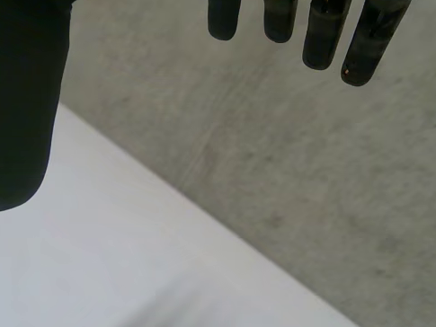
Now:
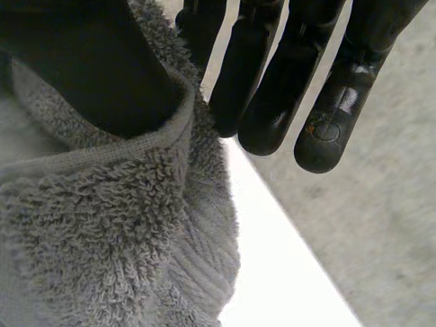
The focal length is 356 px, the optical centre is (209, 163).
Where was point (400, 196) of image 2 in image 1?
[348, 199]
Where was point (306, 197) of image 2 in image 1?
[269, 228]
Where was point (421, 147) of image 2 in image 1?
[347, 150]
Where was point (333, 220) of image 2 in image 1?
[300, 241]
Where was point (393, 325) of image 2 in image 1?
[391, 320]
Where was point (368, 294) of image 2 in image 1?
[357, 298]
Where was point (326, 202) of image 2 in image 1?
[288, 227]
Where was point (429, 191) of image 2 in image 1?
[370, 186]
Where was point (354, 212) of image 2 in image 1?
[315, 227]
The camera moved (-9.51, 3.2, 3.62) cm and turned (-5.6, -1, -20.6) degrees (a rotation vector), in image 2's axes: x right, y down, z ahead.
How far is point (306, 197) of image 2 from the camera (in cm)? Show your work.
In image 1: (269, 228)
Lens distortion: small
Without the rotation = (269, 228) rotated by (5.6, 1, 20.6) degrees = (254, 211)
Disparity in x = 254 - 306 = -52 px
Pixels from centre = 254 - 209 = 45 px
Depth = (focal length * move right - pixels from centre * move ahead) / disparity = (356 * (-9.51) - 45 * 3.62) / (-52) = (-3385.56 - 162.9) / (-52) = -3548.46 / (-52) = 68.2 cm
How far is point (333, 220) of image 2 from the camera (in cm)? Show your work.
In image 1: (300, 241)
Lens distortion: small
Without the rotation = (300, 241) rotated by (5.6, 1, 20.6) degrees = (278, 234)
Disparity in x = 278 - 333 = -55 px
Pixels from centre = 278 - 209 = 69 px
Depth = (focal length * move right - pixels from centre * move ahead) / disparity = (356 * (-9.51) - 69 * 3.62) / (-55) = (-3385.56 - 249.78) / (-55) = -3635.34 / (-55) = 66.1 cm
